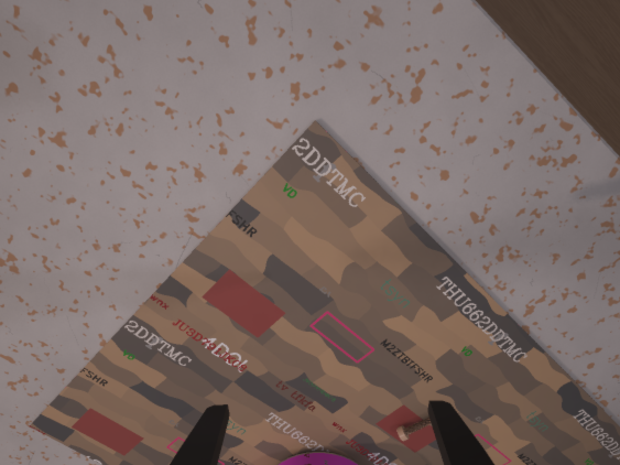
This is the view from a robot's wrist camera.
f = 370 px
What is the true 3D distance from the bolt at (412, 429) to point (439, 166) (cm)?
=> The distance is about 19.6cm.
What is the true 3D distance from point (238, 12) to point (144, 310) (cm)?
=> The distance is about 18.4cm.
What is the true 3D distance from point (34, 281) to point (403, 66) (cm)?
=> The distance is about 25.4cm.
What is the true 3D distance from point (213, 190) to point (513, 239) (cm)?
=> The distance is about 18.0cm.
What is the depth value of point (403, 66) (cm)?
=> It's 18.1cm away.
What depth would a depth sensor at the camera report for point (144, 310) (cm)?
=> That's 24.2cm.
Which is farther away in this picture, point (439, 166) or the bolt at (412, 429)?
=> The bolt at (412, 429) is deeper.
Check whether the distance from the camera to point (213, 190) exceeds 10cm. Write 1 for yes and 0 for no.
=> 1
